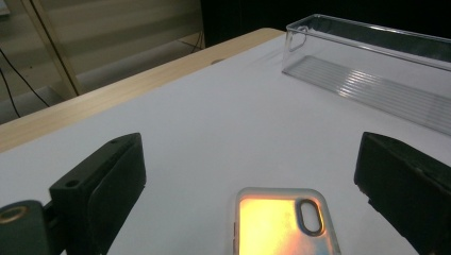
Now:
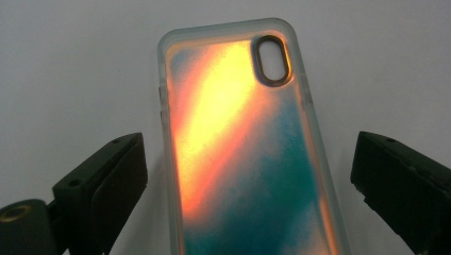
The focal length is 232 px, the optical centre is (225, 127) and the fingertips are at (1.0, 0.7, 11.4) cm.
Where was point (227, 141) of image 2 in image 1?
out of view
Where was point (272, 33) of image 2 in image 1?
[310, 198]
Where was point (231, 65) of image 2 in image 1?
[282, 215]
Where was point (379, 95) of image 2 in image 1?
out of view
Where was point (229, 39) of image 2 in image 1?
[281, 198]
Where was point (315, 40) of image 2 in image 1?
[340, 207]
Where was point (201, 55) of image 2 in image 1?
[262, 205]
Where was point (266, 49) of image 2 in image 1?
[306, 208]
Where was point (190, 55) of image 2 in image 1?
[255, 204]
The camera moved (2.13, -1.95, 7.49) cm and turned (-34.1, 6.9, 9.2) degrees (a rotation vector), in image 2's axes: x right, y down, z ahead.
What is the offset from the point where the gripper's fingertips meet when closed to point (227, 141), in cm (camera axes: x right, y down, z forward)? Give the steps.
Match in image 1: out of view, so can't triangulate
Depth by eye ≈ 11.9 cm
Right of the camera = (x - centre x) * depth / focal length = (227 - 225) * 11.9 / 232 = 0.1 cm
Down from the camera = (y - centre y) * depth / focal length = (141 - 127) * 11.9 / 232 = 0.7 cm
Offset = (right, down, depth) - fingertips = (0.1, 0.7, 11.9) - (1.0, 0.7, 11.4) = (-0.9, 0.0, 0.5) cm
Between the fingers? maybe
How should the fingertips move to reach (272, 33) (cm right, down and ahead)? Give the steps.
Match in image 1: (310, 198)
Lens distortion: small, but the point shifts too little to triangulate reliably
Depth by eye ≈ 13.7 cm
Right of the camera = (x - centre x) * depth / focal length = (272 - 225) * 13.7 / 232 = 2.8 cm
Down from the camera = (y - centre y) * depth / focal length = (33 - 127) * 13.7 / 232 = -5.6 cm
Offset = (right, down, depth) - fingertips = (2.8, -5.6, 13.7) - (1.0, 0.7, 11.4) = (1.8, -6.3, 2.3) cm
Between the fingers? no
